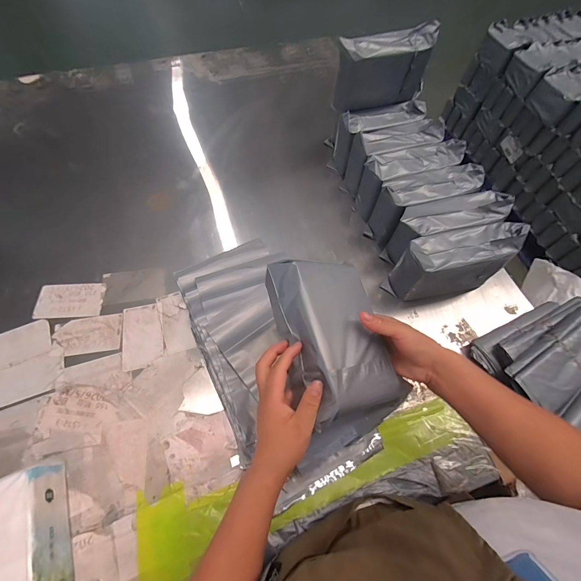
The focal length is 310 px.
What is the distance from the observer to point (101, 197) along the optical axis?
790mm

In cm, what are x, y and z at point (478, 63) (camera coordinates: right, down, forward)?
(91.7, -110.8, 151.8)

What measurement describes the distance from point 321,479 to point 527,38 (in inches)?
75.05

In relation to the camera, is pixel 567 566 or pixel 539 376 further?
pixel 539 376

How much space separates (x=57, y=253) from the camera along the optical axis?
69.3 centimetres

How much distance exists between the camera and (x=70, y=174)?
82.4cm

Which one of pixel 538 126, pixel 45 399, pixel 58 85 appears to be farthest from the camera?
pixel 538 126

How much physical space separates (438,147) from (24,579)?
99.9 centimetres

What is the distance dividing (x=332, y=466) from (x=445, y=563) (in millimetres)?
301

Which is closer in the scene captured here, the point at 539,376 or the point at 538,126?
the point at 539,376

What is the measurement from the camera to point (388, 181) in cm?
64.6

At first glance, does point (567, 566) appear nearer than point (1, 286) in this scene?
Yes

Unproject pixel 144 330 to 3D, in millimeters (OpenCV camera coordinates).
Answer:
(-291, 79, 620)

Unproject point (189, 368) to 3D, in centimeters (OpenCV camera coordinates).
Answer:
(-18.9, 14.8, 58.4)

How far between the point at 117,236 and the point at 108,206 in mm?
105

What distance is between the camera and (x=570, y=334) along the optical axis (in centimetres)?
52.7

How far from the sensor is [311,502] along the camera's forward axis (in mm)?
494

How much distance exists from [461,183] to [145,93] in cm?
96.2

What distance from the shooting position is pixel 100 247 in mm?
712

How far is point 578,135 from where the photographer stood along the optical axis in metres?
1.200

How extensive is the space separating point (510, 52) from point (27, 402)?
2.054m

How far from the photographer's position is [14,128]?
88.5 centimetres

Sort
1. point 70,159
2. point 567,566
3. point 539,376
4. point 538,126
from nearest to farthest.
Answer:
point 567,566, point 539,376, point 70,159, point 538,126
